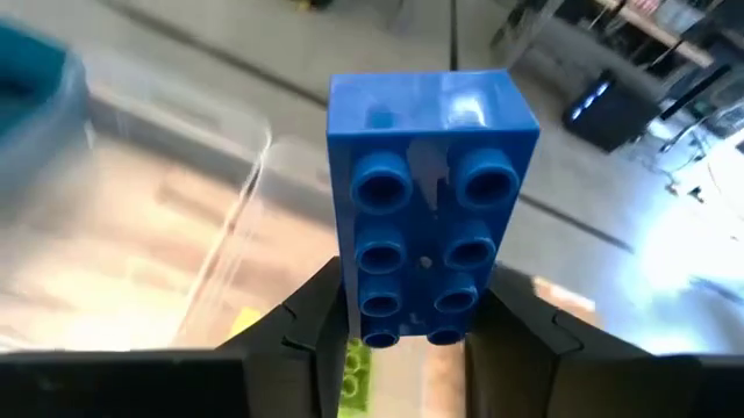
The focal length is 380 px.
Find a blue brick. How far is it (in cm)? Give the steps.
Location: (424, 209)
Opposite edges: (335, 212), (514, 206)
Span in pixels = sqrt((514 - 335)^2 + (212 - 206)^2) = 179 px
Real span: about 3.3 cm
Distance from the camera = focal length * real span / span in pixels = 380 * 3.3 / 179 = 7.0 cm
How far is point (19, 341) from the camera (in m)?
0.218
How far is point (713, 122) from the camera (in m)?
3.926
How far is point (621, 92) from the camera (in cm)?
283.3
